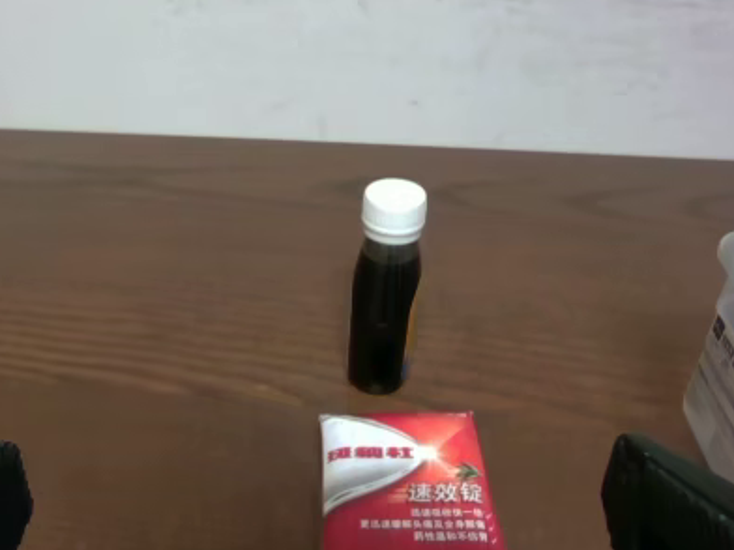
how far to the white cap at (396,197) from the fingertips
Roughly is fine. My estimate: 20 cm.
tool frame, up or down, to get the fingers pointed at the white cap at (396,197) In gripper coordinates, pointing straight at the white cap at (396,197) requires the gripper to move down.
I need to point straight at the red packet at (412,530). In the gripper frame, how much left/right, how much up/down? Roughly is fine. Move the gripper 4 cm to the right and 12 cm down.
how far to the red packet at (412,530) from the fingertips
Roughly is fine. My estimate: 15 cm.
